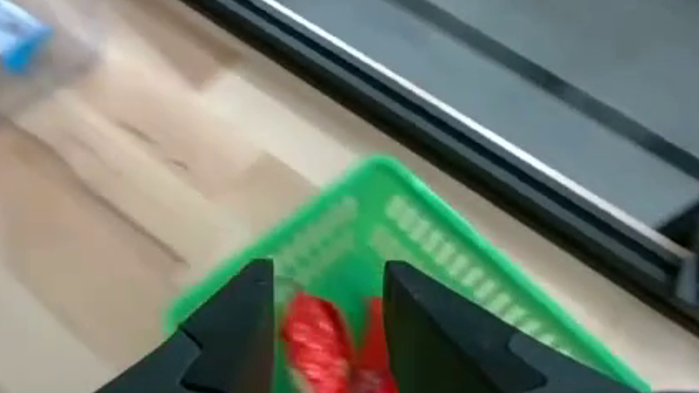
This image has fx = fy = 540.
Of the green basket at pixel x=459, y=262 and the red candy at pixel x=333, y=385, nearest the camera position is the red candy.
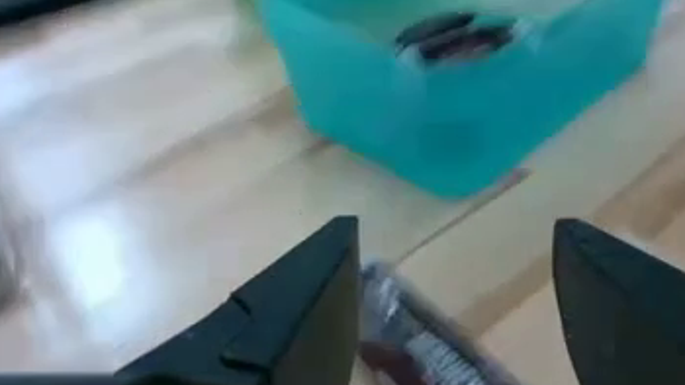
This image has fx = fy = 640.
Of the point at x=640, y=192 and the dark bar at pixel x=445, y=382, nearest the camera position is the dark bar at pixel x=445, y=382.
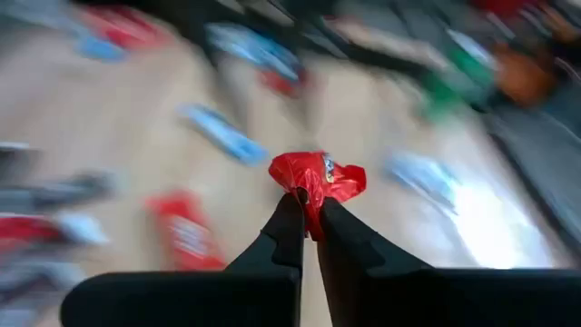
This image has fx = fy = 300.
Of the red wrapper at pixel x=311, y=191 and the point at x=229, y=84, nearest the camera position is the red wrapper at pixel x=311, y=191.
